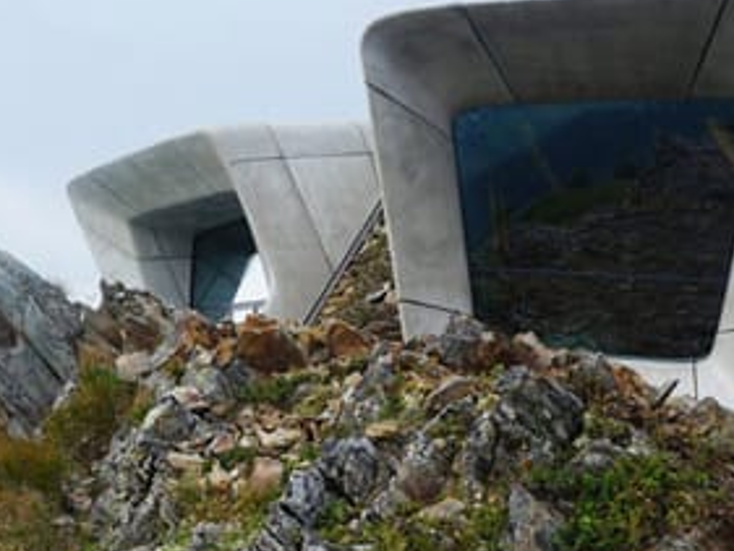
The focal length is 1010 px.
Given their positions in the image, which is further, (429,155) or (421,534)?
(429,155)

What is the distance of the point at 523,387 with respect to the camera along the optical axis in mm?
7315

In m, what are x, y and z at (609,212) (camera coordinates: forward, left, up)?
(14.98, -3.49, 0.89)

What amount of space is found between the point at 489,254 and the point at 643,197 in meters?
2.33

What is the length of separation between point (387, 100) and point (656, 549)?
9678 mm

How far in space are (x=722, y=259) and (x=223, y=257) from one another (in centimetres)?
1283

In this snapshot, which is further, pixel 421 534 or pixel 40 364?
pixel 40 364

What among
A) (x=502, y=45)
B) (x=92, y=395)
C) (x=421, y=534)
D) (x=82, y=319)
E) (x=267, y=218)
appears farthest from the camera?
(x=267, y=218)

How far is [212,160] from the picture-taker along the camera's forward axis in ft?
71.0

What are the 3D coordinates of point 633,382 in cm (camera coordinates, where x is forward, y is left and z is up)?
(801, -206, -84)

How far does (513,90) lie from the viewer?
48.8ft

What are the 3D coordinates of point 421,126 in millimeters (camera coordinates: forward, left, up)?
(14981, -778, 2169)

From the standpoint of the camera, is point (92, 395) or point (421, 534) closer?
point (421, 534)

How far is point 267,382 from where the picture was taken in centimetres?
936

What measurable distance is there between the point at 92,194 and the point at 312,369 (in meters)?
16.7

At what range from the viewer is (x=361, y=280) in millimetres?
19994

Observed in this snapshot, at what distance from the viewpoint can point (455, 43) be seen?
14296mm

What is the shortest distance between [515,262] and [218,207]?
978 cm

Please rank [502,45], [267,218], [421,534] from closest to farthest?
[421,534] < [502,45] < [267,218]

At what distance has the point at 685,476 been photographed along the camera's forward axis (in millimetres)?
6491

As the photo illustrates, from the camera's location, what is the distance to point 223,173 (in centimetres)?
2174

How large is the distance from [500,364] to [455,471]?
1.93m

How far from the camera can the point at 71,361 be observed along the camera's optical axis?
1152 cm
